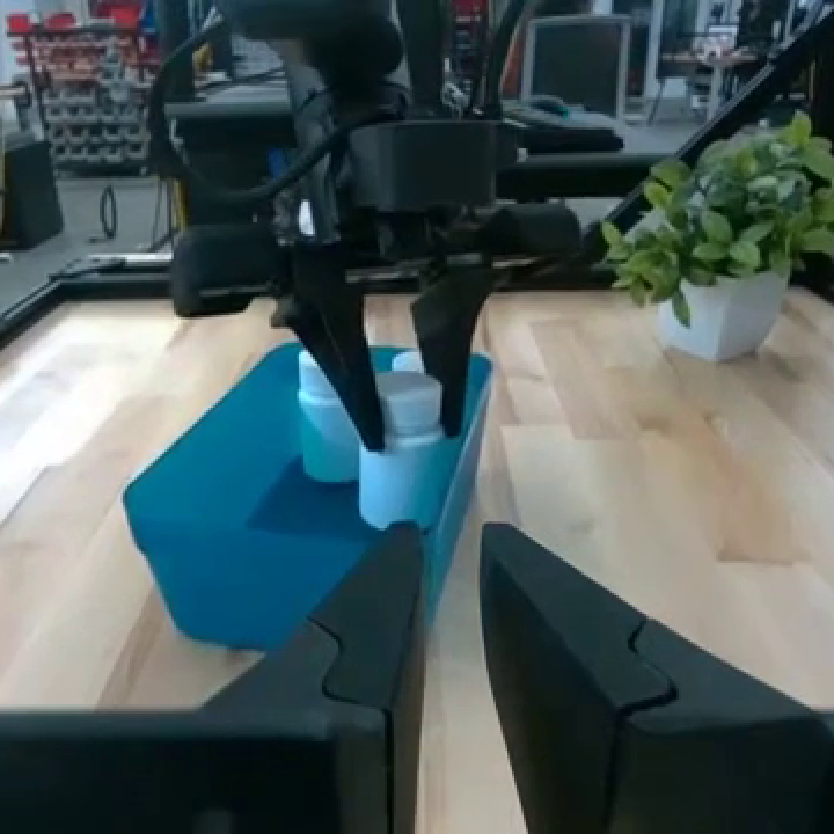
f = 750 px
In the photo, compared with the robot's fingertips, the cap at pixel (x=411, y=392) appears higher.
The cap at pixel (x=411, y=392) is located 223 mm from the end effector's fingertips.
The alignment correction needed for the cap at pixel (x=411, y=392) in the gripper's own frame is 1 mm right and 44 mm down.
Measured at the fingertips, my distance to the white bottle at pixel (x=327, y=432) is 293 mm.
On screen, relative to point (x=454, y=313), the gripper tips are lower.
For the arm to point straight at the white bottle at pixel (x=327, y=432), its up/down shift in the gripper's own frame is 84 mm down.
